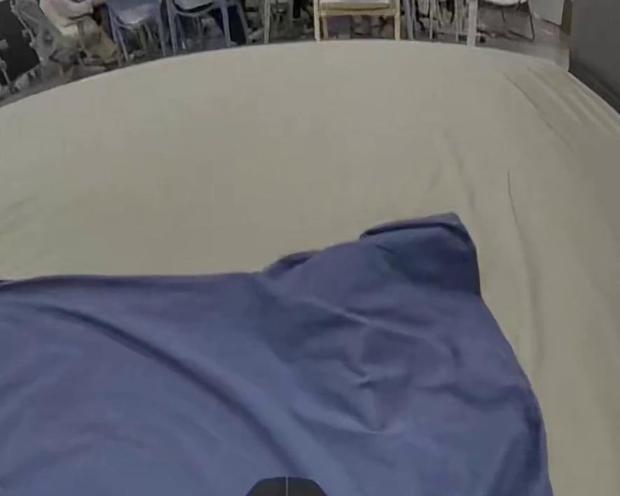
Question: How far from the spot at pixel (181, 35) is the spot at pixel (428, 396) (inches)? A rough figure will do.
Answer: roughly 140in

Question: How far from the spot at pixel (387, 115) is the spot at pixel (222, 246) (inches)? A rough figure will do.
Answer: roughly 15in

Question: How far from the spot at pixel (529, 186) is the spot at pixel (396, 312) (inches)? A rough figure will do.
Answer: roughly 11in

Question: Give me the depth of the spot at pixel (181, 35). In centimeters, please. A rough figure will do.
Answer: 301cm or so.

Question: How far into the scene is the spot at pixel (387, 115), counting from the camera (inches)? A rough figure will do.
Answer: Somewhere near 25in.

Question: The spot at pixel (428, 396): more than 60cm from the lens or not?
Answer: No

